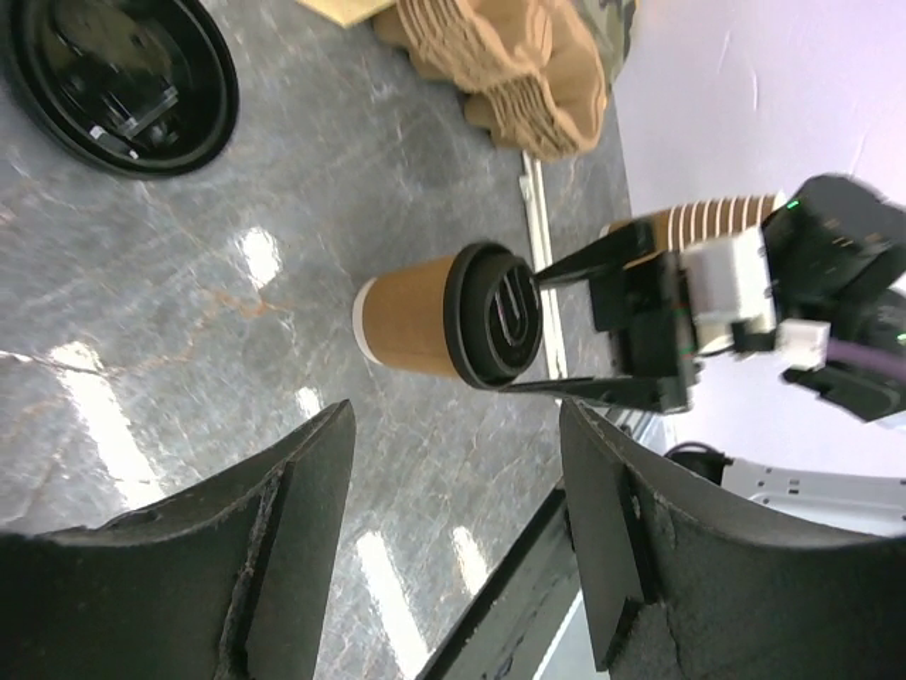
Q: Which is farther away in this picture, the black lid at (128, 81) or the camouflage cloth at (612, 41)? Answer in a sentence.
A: Of the black lid at (128, 81) and the camouflage cloth at (612, 41), the camera is farther from the camouflage cloth.
